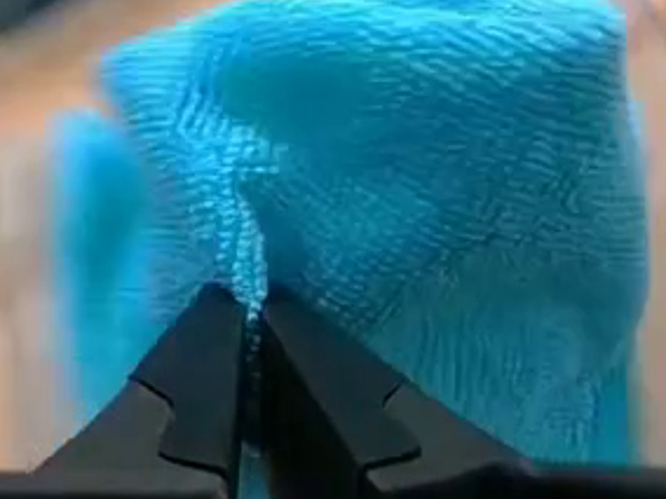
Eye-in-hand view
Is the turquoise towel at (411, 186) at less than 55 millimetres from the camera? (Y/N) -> N.
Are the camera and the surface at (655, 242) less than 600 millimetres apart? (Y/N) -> Y.
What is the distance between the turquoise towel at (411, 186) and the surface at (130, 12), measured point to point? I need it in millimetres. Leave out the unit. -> 212
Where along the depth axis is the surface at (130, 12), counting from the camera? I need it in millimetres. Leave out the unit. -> 289
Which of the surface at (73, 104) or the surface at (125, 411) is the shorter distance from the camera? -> surface at (125, 411)
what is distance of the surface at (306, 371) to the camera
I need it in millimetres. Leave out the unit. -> 79
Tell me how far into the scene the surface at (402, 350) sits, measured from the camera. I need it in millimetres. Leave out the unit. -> 126
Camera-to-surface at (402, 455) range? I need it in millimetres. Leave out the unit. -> 65
